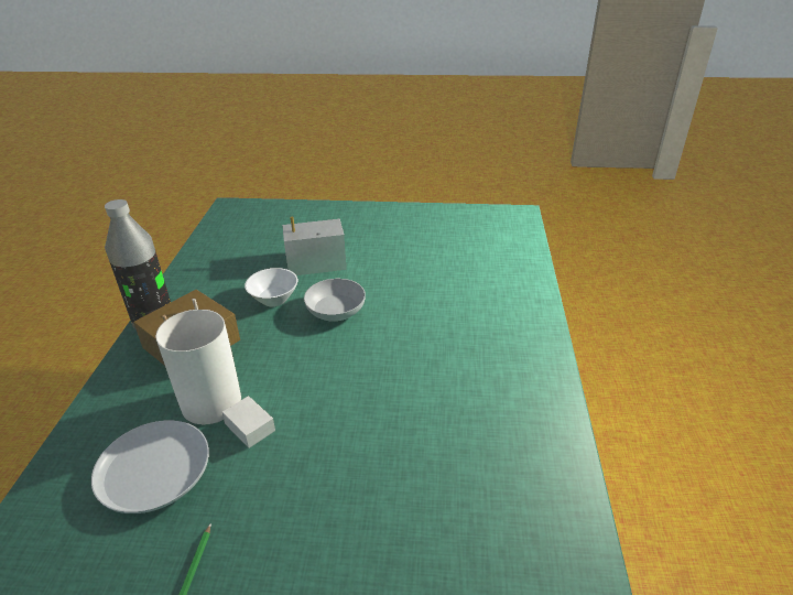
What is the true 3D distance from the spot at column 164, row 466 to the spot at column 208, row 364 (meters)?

Roughly 0.135 m

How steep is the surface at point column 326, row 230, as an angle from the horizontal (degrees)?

Roughly 1°

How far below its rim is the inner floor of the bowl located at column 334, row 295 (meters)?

Roughly 0.024 m

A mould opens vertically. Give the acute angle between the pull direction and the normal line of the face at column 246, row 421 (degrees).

Roughly 0°

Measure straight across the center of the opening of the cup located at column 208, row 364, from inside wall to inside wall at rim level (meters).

Roughly 0.080 m

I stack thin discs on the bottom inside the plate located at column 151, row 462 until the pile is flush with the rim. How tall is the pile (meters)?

Roughly 0.012 m

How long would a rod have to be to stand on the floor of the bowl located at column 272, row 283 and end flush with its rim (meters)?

Roughly 0.027 m

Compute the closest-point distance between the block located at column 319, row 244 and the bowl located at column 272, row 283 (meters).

Roughly 0.027 m

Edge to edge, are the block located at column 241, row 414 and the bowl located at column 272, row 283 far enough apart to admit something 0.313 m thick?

No

